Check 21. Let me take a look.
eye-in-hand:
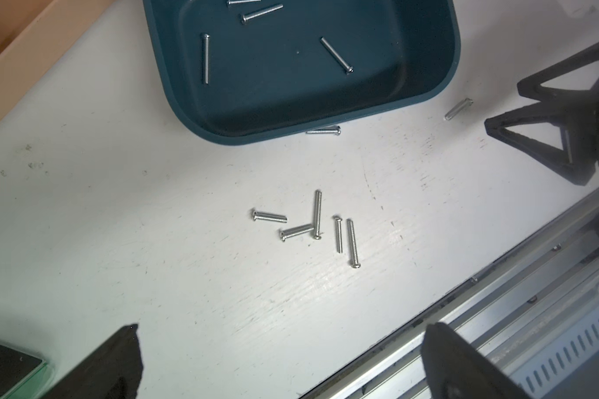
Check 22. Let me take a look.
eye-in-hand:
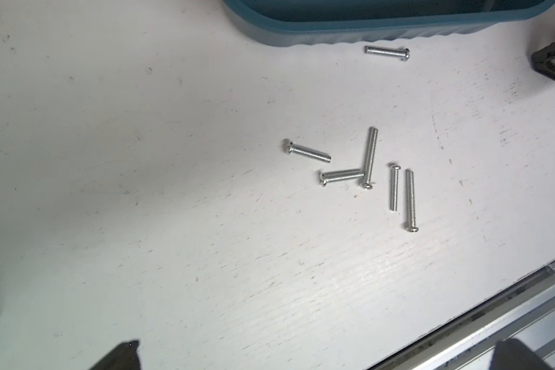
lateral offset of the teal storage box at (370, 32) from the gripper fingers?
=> 29 millimeters right.
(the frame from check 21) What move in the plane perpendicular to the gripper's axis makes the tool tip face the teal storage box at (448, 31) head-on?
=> 144 millimeters right; 74 millimeters up.
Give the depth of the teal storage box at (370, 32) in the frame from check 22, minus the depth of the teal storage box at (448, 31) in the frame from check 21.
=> -47 millimeters.
